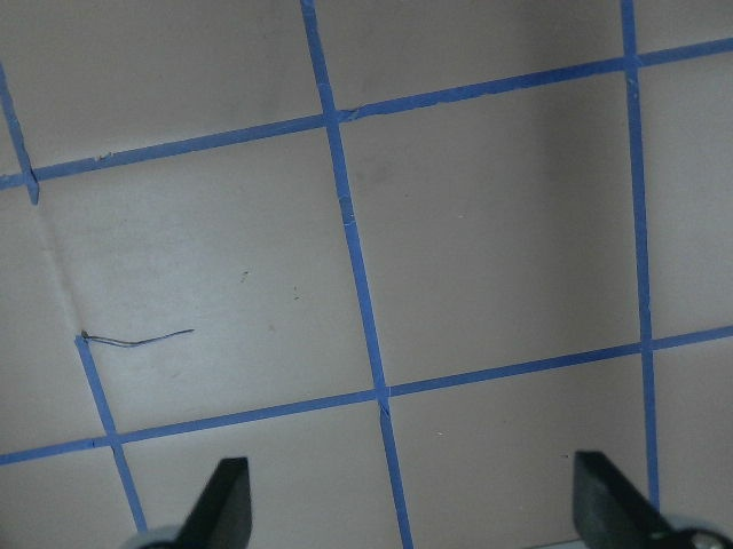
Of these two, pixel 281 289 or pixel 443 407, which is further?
pixel 443 407

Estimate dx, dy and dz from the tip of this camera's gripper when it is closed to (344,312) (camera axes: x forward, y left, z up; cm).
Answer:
(30.1, 3.3, 2.4)

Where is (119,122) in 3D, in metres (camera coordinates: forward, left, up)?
(0.419, 0.196, 0.120)

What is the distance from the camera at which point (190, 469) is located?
1.625 feet

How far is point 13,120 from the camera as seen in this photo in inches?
16.41

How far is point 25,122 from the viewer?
41.8 centimetres

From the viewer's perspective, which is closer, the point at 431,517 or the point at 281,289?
the point at 281,289

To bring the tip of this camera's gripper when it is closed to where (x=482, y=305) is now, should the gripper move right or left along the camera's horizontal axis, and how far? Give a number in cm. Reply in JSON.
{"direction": "right", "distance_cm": 8.7}

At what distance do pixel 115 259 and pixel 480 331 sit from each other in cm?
31.7

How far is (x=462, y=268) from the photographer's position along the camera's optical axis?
1.489 ft

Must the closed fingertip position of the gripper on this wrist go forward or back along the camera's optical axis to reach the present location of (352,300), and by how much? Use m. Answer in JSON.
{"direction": "forward", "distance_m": 0.298}

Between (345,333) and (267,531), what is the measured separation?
21.7 cm

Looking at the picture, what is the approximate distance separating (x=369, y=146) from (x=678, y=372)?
0.34 meters

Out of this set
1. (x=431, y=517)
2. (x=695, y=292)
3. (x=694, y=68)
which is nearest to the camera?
(x=694, y=68)

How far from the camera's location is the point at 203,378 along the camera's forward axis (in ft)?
1.55

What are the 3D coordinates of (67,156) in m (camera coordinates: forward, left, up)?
(0.424, 0.241, 0.095)

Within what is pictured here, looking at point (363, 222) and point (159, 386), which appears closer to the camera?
point (363, 222)

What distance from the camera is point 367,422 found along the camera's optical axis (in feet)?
1.60

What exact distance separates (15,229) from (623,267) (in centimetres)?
51.1

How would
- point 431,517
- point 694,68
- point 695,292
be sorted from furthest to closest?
point 431,517 > point 695,292 > point 694,68

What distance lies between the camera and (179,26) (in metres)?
0.40

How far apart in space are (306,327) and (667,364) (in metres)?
0.33

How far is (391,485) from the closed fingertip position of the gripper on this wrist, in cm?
37.2

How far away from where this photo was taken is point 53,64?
0.41 meters

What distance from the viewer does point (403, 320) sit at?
46.4cm

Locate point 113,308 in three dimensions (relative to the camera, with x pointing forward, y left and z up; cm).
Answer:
(45.6, 21.8, -2.9)

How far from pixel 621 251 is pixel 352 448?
11.66 inches
